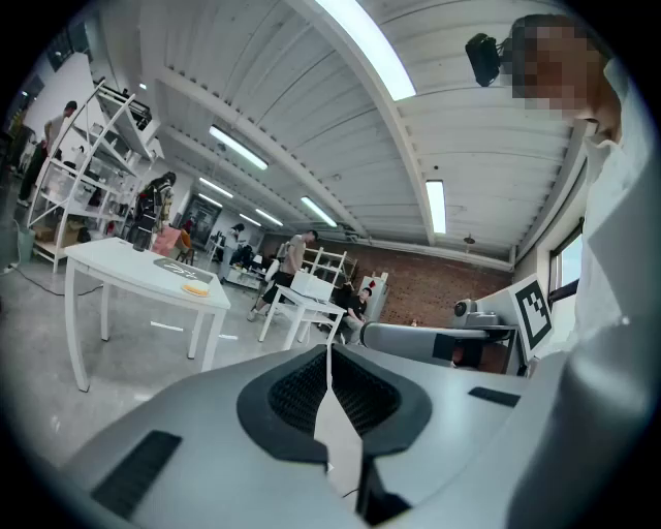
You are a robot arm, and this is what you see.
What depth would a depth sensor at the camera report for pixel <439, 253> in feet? ~10.2 feet
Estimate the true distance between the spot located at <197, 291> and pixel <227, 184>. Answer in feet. ~19.2 feet
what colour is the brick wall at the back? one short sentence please the brick wall is reddish brown.
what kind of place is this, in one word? workshop
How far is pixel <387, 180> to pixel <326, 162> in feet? ~3.6 feet
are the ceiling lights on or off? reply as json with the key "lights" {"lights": "on"}
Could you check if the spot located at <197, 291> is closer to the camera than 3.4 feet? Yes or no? Yes
